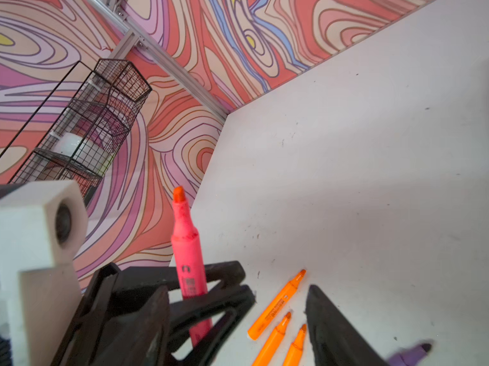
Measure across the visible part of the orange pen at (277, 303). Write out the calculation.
Real size ≈ 11.8 cm
Opposite edges: (250, 337), (305, 270)
Apparent size = sqrt((305 - 250)^2 + (337 - 270)^2) = 87 px
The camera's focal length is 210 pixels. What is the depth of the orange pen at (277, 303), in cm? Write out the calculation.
Distance = focal length * real size / apparent size = 210 * 11.8 / 87 = 28.5 cm
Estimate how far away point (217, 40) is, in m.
0.612
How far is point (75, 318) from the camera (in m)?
0.124
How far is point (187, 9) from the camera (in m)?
0.569
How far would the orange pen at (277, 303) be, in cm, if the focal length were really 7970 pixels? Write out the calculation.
Distance = focal length * real size / apparent size = 7970 * 11.8 / 87 = 1081.0 cm
